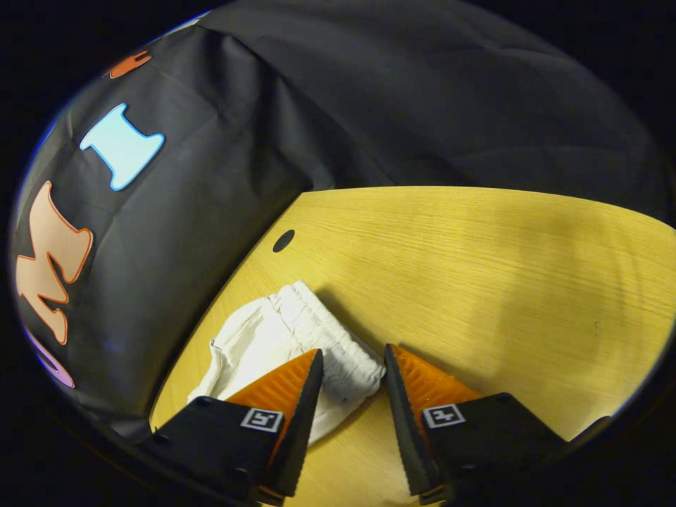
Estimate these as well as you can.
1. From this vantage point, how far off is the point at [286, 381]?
It's roughly 9.5cm from the lens.
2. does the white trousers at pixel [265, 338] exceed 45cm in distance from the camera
no
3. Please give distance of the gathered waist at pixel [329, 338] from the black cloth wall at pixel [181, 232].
The distance is about 41.6cm.
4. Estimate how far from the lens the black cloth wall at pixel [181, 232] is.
Approximately 38.8cm.
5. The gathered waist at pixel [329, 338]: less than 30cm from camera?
yes
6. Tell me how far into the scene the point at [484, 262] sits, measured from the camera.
Approximately 14.1cm.
